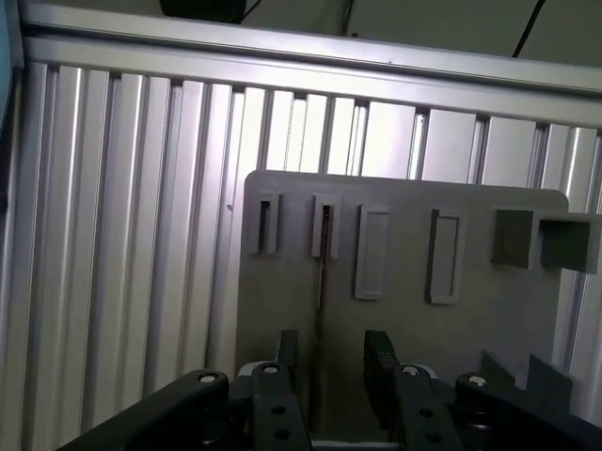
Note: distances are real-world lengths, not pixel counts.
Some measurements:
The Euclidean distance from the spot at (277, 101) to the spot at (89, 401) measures 23.5 cm.
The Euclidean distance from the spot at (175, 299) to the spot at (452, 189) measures 19.2 cm.
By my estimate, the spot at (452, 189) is 23.2 cm from the camera.
